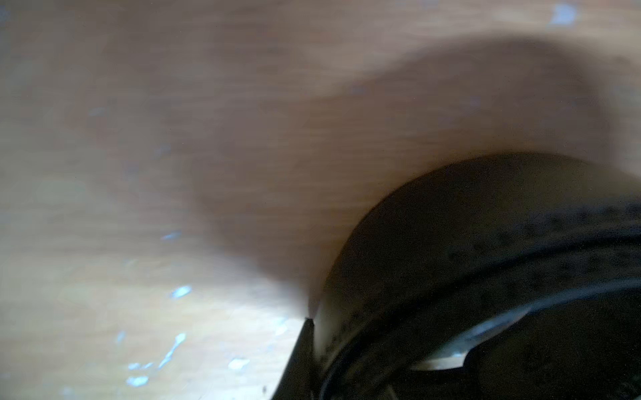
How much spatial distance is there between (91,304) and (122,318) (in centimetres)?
1.1

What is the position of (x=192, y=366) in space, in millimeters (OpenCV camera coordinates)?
(-64, 77, 110)

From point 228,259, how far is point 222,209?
20 mm

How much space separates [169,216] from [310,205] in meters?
0.042

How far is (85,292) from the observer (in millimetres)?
79

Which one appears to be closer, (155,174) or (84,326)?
(155,174)

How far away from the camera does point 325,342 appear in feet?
0.214

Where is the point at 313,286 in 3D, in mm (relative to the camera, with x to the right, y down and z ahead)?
(-4, 32, 89)

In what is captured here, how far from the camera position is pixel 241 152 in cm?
5.9

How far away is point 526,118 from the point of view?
6.2cm

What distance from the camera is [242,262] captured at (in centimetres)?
7.9

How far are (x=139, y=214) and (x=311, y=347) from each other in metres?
0.066

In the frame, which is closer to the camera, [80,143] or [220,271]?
[80,143]

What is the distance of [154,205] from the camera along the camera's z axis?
0.065 meters

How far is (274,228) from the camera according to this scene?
73mm

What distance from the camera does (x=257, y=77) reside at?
5.1cm

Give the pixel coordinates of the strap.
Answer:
[485, 259]
